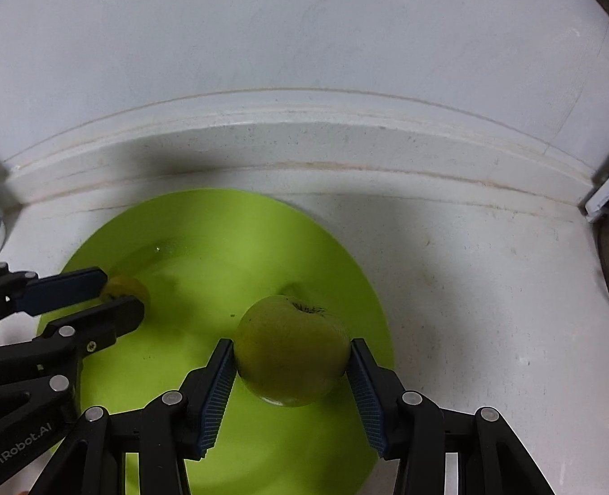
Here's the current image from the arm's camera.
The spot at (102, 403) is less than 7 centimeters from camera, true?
No.
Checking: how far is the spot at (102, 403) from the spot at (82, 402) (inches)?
0.6 inches.
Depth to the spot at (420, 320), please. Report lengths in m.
0.156 meters.
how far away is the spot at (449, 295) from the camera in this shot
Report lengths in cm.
16.6 centimeters.
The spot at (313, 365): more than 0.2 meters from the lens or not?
No.
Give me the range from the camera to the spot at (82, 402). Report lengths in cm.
10.7 centimeters.
